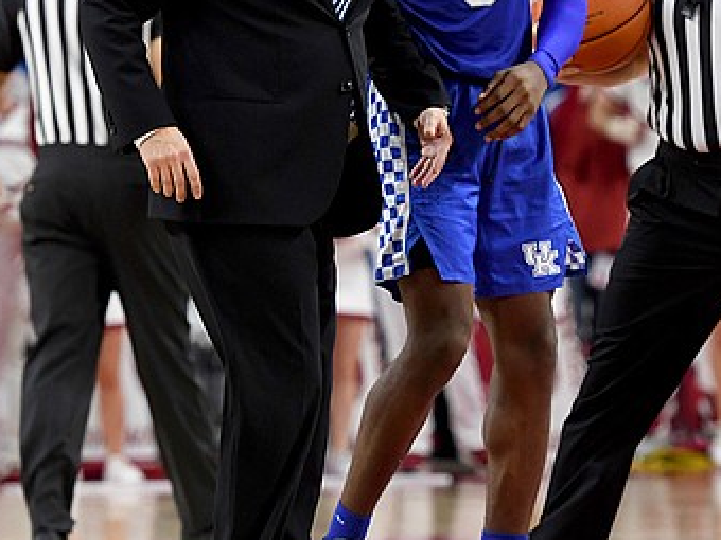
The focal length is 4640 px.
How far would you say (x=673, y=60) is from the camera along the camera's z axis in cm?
1263

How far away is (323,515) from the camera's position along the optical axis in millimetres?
19760

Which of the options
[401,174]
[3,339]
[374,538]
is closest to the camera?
[401,174]

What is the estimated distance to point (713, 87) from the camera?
12.5m

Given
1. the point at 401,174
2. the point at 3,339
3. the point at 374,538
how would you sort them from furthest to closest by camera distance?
the point at 3,339 → the point at 374,538 → the point at 401,174

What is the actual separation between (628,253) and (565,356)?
39.6 ft

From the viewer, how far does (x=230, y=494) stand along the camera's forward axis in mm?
10608

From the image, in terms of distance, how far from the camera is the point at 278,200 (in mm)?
10516

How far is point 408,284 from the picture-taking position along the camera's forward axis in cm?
1181

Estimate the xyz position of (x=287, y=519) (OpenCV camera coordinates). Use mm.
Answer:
(-169, 579, 10741)

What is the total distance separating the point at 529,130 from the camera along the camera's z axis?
12086mm

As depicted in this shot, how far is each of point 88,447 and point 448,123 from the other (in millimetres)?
13266

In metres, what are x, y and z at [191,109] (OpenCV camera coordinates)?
(-0.39, -0.37, 10.59)

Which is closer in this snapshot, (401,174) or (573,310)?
(401,174)

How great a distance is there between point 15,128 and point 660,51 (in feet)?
38.5

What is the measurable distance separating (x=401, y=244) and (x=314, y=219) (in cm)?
105

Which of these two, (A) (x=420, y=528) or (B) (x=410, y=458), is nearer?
(A) (x=420, y=528)

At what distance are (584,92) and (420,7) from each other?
13692 millimetres

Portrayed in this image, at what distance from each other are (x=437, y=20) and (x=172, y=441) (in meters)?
4.53

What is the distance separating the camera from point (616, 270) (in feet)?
41.8

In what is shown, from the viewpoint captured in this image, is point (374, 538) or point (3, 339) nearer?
point (374, 538)

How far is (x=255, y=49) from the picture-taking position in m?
10.6

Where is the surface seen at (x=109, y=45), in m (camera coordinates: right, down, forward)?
(-0.57, -0.51, 10.43)
